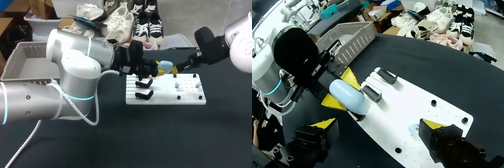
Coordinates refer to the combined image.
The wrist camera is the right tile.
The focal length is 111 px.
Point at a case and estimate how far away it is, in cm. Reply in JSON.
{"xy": [349, 96], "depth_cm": 11.8}
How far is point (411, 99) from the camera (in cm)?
24.1
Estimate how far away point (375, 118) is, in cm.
24.8
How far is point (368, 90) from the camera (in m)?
0.270
